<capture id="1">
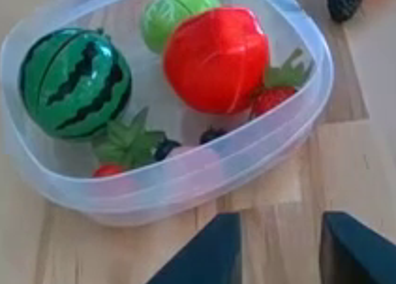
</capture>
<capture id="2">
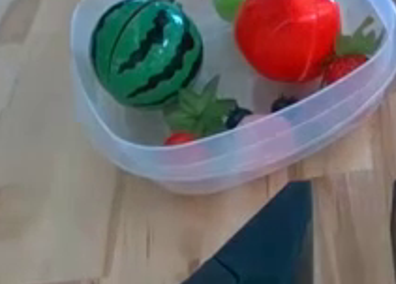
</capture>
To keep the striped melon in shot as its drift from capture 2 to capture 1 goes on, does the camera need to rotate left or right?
left
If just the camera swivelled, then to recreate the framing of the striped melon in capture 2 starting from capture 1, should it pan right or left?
left
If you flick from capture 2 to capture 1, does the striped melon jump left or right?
left
